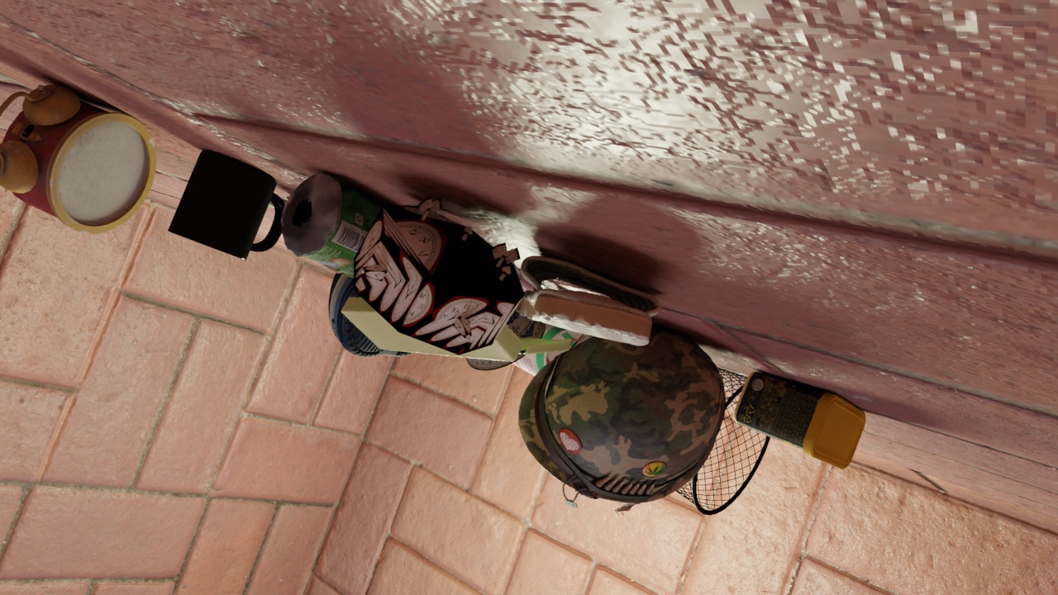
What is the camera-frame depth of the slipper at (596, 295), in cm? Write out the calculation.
Edge pixels: (519, 271), (658, 311)
Actual size across the view ≈ 11.4 cm
Size in the image = sqrt((658 - 519)^2 + (311 - 271)^2) = 145 px
Focal length ≈ 760 px
Depth = focal length * actual size / size in the image = 760 * 11.4 / 145 = 59.8 cm
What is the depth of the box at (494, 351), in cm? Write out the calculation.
Edge pixels: (344, 305), (568, 350)
Actual size across the view ≈ 21.4 cm
Size in the image = sqrt((568 - 344)^2 + (350 - 305)^2) = 228 px
Depth = focal length * actual size / size in the image = 760 * 21.4 / 228 = 71.3 cm
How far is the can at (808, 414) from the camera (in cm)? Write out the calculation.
Edge pixels: (741, 393), (859, 440)
Actual size across the view ≈ 14.9 cm
Size in the image = sqrt((859 - 741)^2 + (440 - 393)^2) = 127 px
Depth = focal length * actual size / size in the image = 760 * 14.9 / 127 = 89.2 cm
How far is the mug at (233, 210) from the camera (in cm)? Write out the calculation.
Edge pixels: (182, 194), (281, 234)
Actual size across the view ≈ 11.0 cm
Size in the image = sqrt((281 - 182)^2 + (234 - 194)^2) = 107 px
Depth = focal length * actual size / size in the image = 760 * 11.0 / 107 = 78.1 cm
